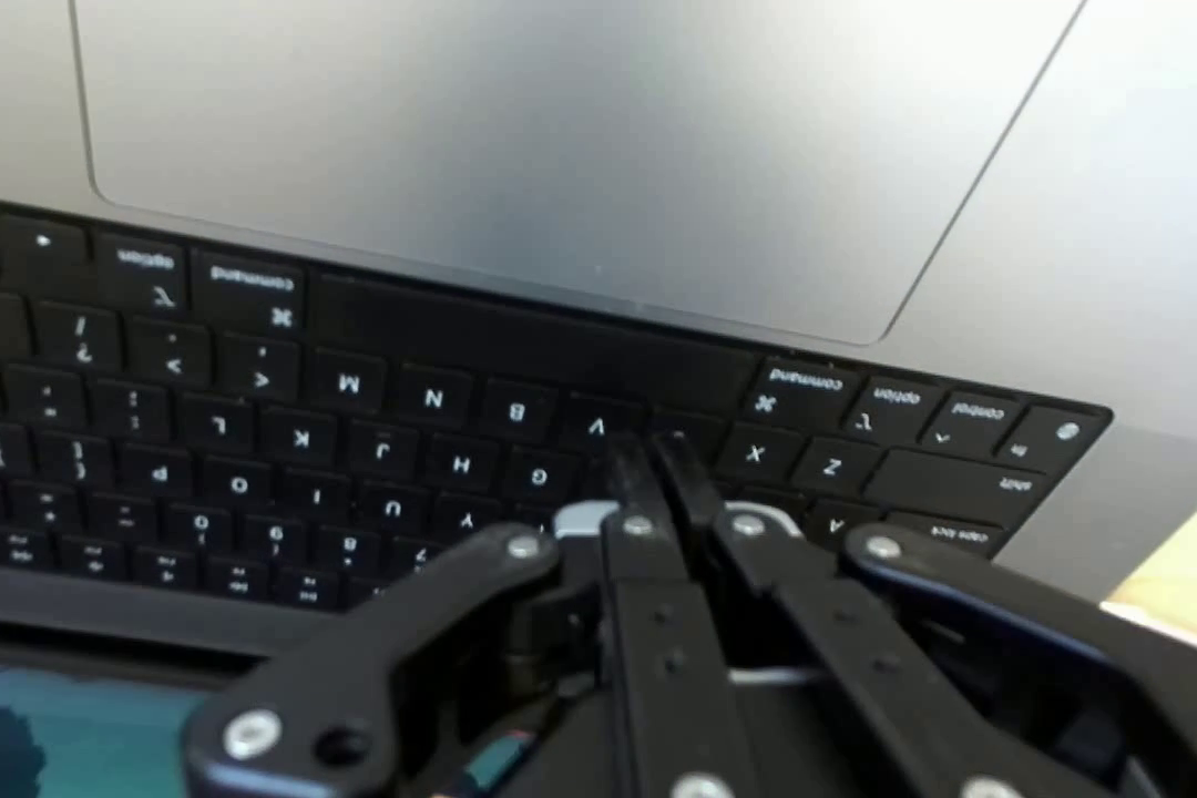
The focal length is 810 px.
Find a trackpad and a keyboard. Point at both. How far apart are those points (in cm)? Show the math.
Trackpad: at (706, 159), depth ≈ 14.8 cm
Keyboard: at (180, 413), depth ≈ 18.6 cm
Gap across the image ≈ 12.0 cm
Depth gap = 18.6 - 14.8 = 3.8 cm
Distance = √(gap across the image² + depth gap²) = √(12.0² + 3.8²) = 12.6 cm
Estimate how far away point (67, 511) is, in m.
0.205
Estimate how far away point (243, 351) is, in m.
0.174
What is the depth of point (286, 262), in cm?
16.2
